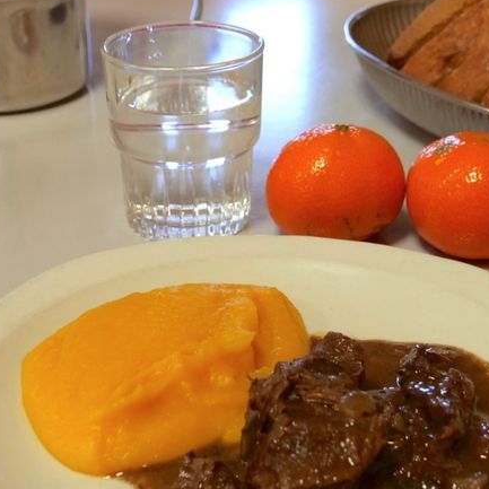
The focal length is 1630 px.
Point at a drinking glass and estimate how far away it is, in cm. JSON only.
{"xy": [185, 124], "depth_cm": 69.8}
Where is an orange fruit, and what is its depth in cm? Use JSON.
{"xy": [478, 194], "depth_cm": 65.8}
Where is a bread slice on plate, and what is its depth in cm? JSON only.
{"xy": [468, 35], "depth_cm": 77.3}
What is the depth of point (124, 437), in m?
0.563
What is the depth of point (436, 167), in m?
0.674
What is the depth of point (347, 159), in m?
0.677
